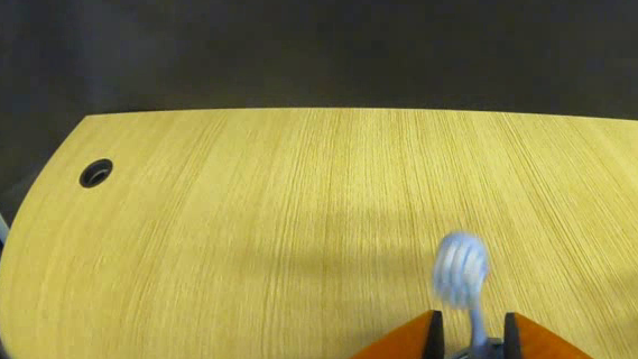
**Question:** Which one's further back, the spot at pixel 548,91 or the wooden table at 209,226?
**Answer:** That's the spot at pixel 548,91.

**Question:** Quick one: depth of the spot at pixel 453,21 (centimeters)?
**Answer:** 33.6 centimeters or so.

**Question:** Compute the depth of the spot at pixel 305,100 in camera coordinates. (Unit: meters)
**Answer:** 0.455 meters, roughly.

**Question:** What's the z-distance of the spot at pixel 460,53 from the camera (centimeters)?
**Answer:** That's 36.9 centimeters.

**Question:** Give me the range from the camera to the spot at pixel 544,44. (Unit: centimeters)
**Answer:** 33.4 centimeters, roughly.

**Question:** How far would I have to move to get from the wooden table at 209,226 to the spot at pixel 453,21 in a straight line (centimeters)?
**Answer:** ~34.3 centimeters

